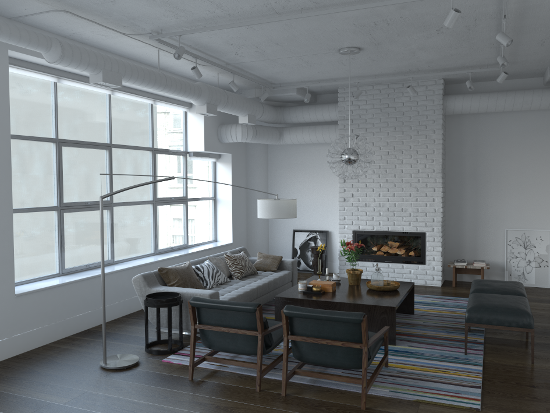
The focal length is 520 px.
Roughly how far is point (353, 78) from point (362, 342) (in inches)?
198

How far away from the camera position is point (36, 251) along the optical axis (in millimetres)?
19155

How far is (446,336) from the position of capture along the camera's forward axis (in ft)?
18.0

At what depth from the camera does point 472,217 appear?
8.44 metres

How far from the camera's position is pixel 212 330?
4.34m

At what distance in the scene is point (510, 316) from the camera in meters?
4.75

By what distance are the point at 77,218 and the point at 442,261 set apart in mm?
16762

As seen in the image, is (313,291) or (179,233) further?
(179,233)

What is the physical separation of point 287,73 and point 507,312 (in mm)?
4421

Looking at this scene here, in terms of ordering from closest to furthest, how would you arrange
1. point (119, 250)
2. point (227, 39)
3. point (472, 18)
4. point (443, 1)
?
point (443, 1), point (472, 18), point (227, 39), point (119, 250)

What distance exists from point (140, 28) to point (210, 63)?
1328 mm

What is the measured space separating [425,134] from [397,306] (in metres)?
3.71

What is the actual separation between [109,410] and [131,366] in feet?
2.87

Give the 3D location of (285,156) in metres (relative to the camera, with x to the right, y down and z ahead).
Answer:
(0.19, -0.93, 9.65)

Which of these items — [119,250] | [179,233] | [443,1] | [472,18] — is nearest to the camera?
[443,1]

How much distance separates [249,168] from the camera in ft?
31.6

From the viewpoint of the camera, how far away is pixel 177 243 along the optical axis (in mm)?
40005

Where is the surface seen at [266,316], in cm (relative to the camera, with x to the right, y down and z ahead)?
(-11, 135, 633)

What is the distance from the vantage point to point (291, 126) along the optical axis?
31.4 feet

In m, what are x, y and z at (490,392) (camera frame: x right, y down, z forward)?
(1.68, 1.45, 4.05)

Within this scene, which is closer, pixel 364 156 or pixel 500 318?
pixel 500 318

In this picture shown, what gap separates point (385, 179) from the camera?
836 centimetres

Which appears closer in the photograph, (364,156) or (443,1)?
(443,1)
